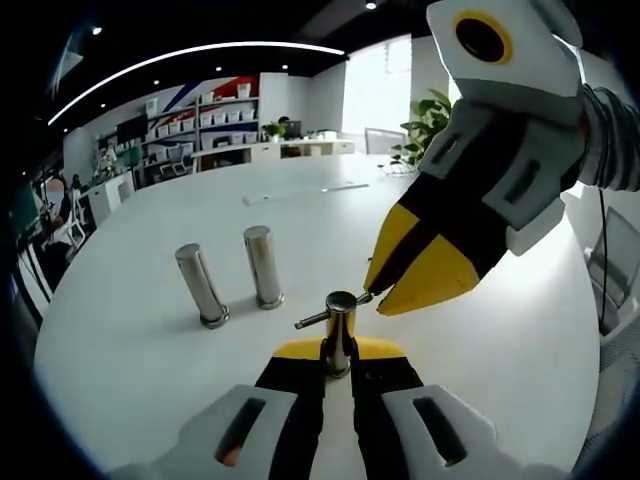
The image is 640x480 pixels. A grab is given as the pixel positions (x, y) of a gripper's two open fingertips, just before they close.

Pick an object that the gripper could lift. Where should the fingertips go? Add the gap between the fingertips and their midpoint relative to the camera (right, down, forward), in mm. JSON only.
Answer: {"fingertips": [[176, 296], [224, 275]], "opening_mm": 42, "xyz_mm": [-96, 30, 130]}

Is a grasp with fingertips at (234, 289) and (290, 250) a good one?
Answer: Yes

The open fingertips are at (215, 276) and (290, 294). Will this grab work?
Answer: No

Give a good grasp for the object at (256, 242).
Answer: [[236, 272], [289, 262]]

